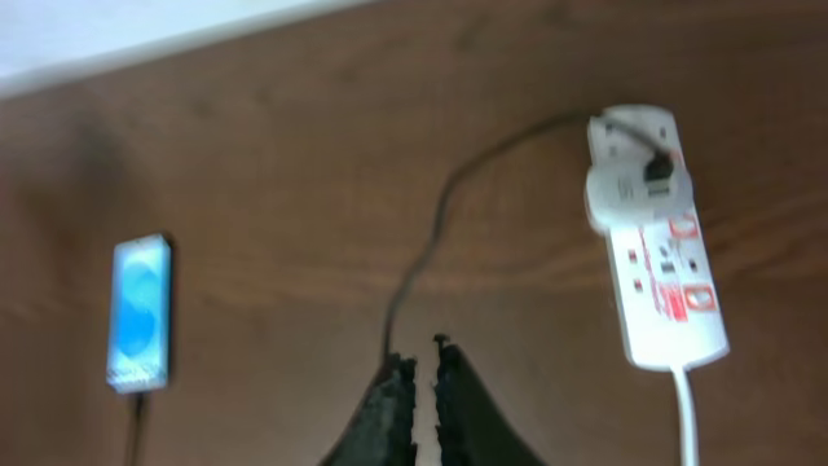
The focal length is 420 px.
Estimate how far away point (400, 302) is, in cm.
38.5
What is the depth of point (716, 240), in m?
0.33
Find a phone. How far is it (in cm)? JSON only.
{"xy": [142, 271], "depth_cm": 46.8}
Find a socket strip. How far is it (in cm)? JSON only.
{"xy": [663, 277], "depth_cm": 30.6}
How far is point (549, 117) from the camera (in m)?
0.39
